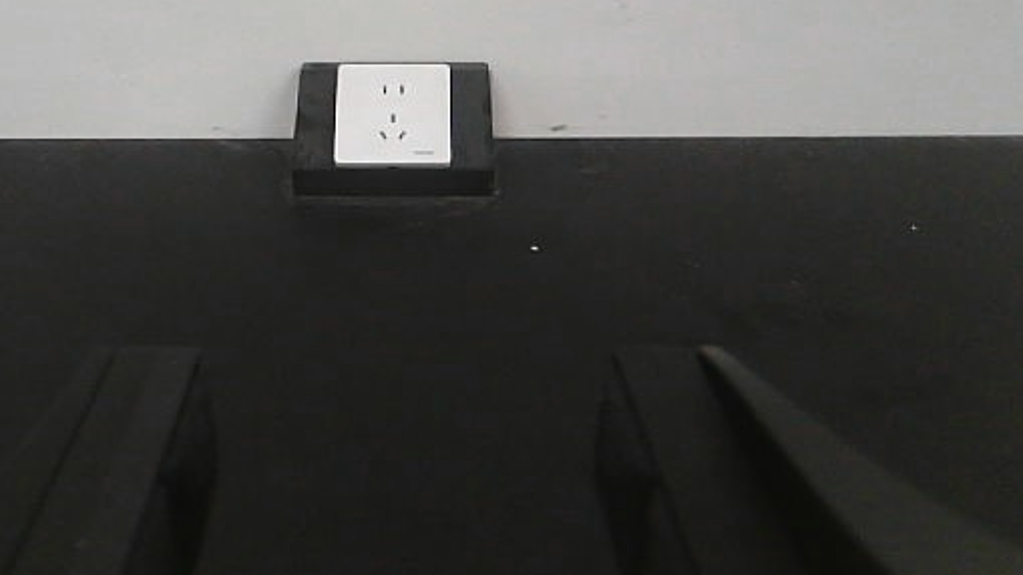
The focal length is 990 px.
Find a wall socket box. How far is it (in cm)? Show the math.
Location: (382, 127)
Edge pixels: (296, 129), (491, 129)
Size in pixels = 491 - 296 = 195 px
Actual size: about 14.4 cm
Depth = focal length * actual size / size in pixels = 990 * 14.4 / 195 = 73.1 cm
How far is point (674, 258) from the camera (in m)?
0.659
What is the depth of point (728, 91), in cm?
77.8
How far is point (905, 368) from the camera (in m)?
0.565
